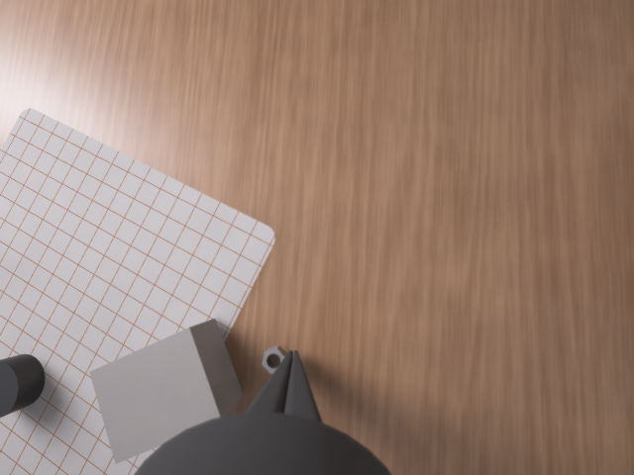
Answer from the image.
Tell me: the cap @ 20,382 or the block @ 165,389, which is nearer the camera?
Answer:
Pretty sure it's the block.
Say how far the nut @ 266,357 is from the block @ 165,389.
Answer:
The distance is about 54 millimeters.
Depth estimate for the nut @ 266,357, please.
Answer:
About 165 millimeters.
